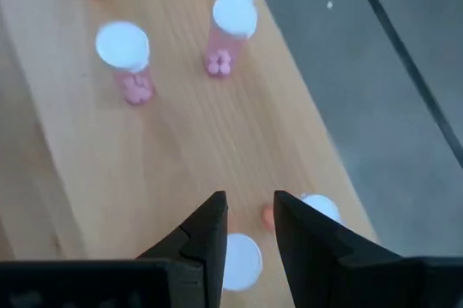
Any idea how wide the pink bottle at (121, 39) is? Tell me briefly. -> Probably around 0.021 m.
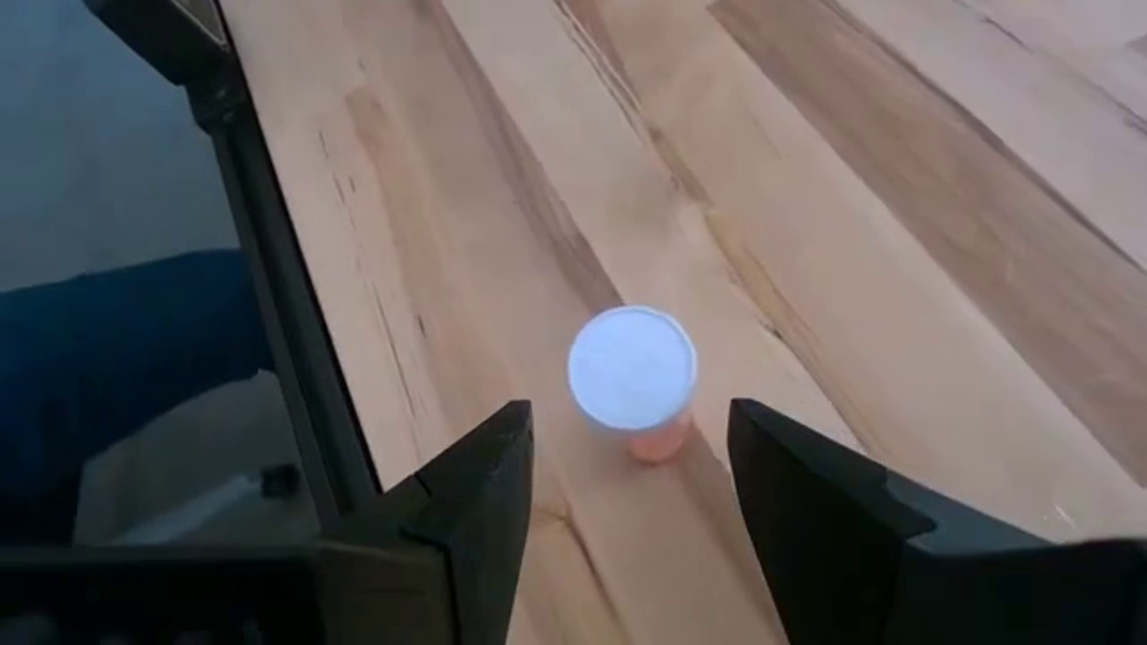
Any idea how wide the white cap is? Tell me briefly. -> Probably around 0.025 m.
